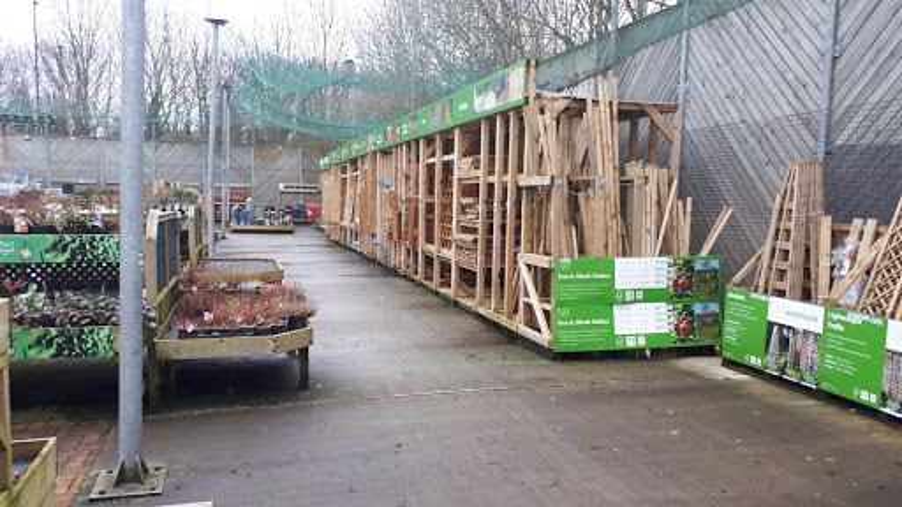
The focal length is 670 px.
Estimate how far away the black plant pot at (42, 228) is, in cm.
674.2
